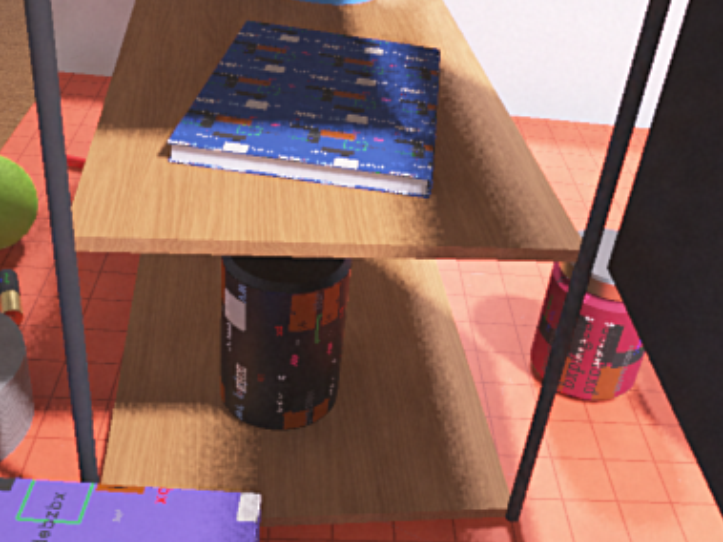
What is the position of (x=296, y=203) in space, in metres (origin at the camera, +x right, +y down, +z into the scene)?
(-0.030, -0.032, 0.416)

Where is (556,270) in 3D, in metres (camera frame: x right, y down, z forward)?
(0.131, -0.001, 0.585)

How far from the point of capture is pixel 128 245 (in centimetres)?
37.9

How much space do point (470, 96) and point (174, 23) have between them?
20.5 centimetres

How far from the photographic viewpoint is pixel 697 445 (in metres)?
0.392

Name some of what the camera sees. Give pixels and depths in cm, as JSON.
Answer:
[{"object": "battery", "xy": [10, 294], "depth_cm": 61.8}, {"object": "book", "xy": [317, 111], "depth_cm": 47.8}]

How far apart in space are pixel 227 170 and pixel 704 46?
0.237m

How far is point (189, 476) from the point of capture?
50.6 cm

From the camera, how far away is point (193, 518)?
0.415 m

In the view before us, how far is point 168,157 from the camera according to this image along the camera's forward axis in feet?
1.444

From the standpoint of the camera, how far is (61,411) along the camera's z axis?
0.550 m

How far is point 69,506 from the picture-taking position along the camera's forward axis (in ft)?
1.362

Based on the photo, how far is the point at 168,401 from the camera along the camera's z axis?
55.5 centimetres

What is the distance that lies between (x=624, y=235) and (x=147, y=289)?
13.51 inches

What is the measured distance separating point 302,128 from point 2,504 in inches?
8.99
